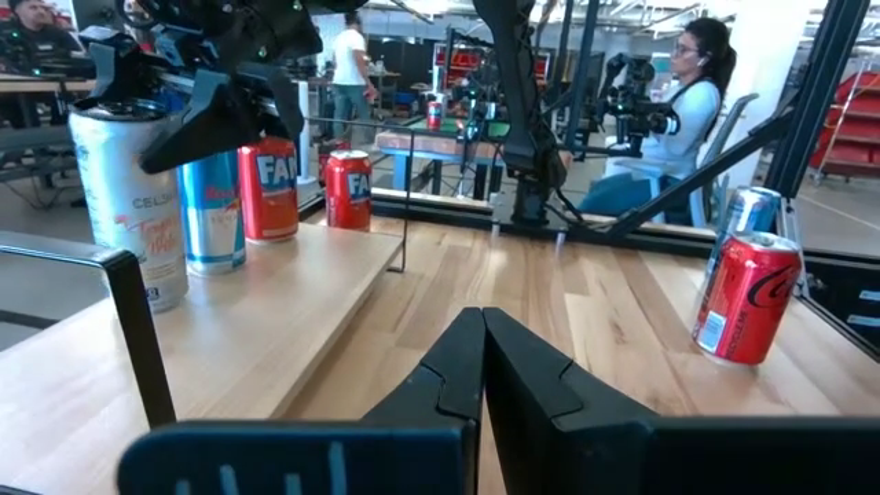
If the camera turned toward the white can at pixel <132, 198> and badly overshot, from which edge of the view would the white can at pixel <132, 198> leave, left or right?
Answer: right
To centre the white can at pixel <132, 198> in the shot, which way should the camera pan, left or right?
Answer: left
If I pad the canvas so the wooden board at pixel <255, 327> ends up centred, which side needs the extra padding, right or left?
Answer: left
